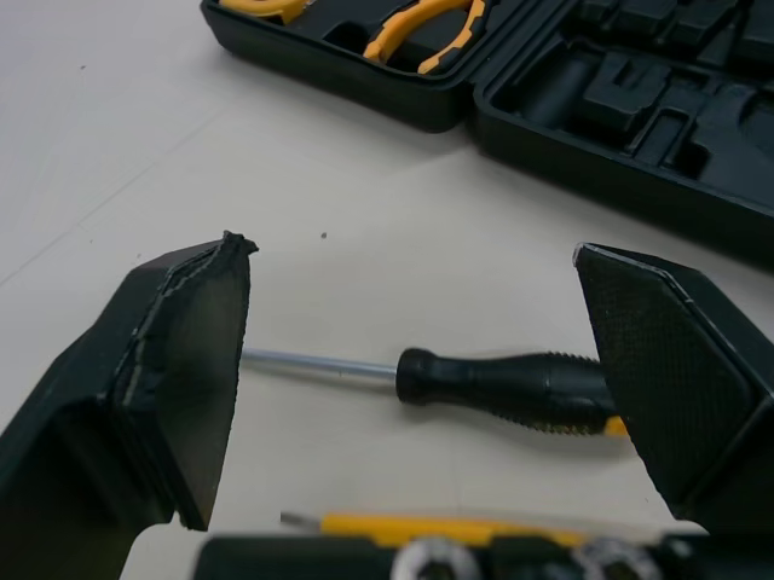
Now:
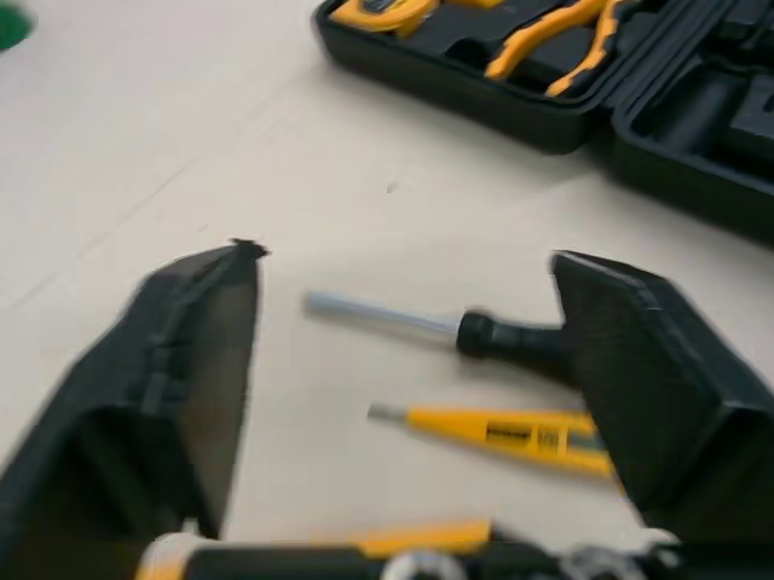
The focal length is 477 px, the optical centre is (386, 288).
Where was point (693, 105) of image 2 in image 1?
[555, 82]
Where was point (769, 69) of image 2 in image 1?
[624, 48]
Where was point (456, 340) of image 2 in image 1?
moved
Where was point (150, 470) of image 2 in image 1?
on the gripper
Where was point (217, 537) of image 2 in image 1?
on the gripper
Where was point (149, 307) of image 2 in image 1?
on the gripper
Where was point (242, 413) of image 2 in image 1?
on the gripper
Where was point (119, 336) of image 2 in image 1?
on the gripper
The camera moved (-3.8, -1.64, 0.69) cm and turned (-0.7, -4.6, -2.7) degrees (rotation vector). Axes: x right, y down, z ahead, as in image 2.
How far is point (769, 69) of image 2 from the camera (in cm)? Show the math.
Same point in image 1: (624, 48)
Lens distortion: too large to triangulate
Depth ≈ 23.2 cm
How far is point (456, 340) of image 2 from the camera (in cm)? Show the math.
Same point in image 1: it moved, so can't triangulate
Depth ≈ 20.6 cm
